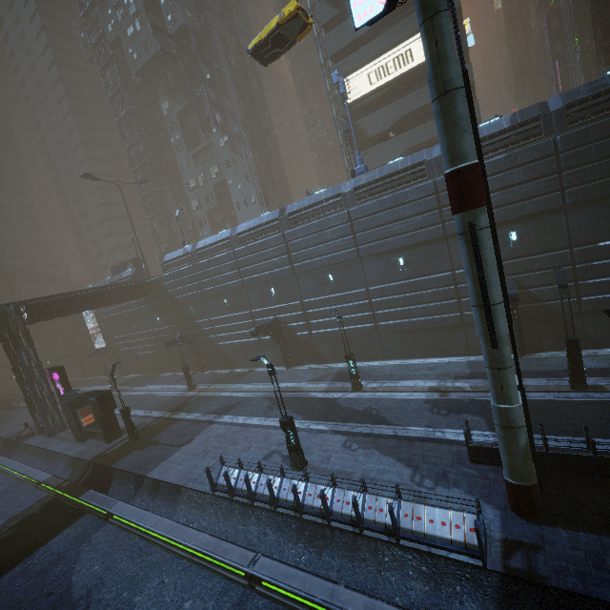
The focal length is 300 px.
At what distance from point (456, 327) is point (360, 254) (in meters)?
8.34

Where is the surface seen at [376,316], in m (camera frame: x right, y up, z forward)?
(5.50, -0.91, 23.33)

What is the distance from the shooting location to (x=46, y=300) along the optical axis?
27.6 meters

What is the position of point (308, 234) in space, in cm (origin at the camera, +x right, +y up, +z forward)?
(27, 565, 2461)

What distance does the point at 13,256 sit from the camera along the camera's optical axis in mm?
72750

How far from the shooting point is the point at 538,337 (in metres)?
18.7

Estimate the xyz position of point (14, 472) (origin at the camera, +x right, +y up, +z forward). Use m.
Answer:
(-22.76, -13.12, 23.92)

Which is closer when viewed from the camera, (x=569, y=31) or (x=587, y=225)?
(x=587, y=225)

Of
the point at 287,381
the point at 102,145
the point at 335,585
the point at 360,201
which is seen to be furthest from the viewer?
the point at 102,145

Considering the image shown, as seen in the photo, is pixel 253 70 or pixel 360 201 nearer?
pixel 360 201

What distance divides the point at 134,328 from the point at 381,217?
117 ft

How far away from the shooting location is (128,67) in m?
47.1

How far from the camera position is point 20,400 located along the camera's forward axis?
47.2 metres

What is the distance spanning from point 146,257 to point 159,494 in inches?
2497

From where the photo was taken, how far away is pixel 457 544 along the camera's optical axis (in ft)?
28.3

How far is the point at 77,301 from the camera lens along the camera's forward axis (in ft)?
99.5

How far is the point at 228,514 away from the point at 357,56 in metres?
38.4

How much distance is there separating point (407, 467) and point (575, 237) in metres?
15.4

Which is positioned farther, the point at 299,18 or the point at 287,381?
the point at 287,381

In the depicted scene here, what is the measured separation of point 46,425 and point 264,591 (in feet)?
89.6

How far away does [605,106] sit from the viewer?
15133 mm

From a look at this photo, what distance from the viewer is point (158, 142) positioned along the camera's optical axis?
49.8m

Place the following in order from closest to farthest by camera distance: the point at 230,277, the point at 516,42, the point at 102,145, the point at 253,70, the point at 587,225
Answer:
the point at 587,225, the point at 230,277, the point at 253,70, the point at 516,42, the point at 102,145
